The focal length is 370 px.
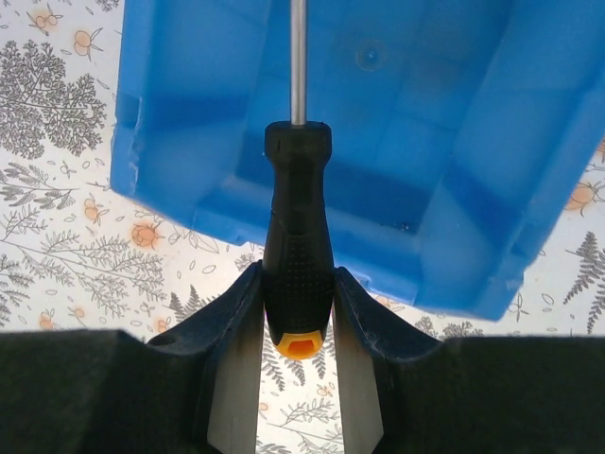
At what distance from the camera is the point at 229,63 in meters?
0.184

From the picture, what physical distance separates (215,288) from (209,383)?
23.8cm

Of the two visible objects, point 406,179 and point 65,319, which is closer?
point 406,179

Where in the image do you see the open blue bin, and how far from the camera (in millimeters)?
[473, 142], 192 millimeters

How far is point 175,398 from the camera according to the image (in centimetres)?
5.0

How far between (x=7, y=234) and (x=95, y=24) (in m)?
0.190

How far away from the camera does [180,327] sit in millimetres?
83

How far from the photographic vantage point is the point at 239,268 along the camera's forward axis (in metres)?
0.274

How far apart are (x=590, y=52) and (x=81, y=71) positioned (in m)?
0.276

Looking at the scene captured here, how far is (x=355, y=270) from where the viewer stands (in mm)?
196

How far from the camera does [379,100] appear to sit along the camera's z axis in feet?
0.711

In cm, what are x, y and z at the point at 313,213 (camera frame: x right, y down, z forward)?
(0.3, -0.4, 11.6)

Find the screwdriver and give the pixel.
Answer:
(298, 266)

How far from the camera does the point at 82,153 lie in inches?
10.52

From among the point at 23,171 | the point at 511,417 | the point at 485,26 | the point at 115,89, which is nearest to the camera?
the point at 511,417

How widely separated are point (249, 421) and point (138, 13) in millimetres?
126

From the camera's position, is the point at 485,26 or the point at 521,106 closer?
the point at 521,106

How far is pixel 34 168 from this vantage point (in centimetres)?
27.9

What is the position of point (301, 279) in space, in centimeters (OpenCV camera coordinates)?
(-0.1, 1.8, 12.3)
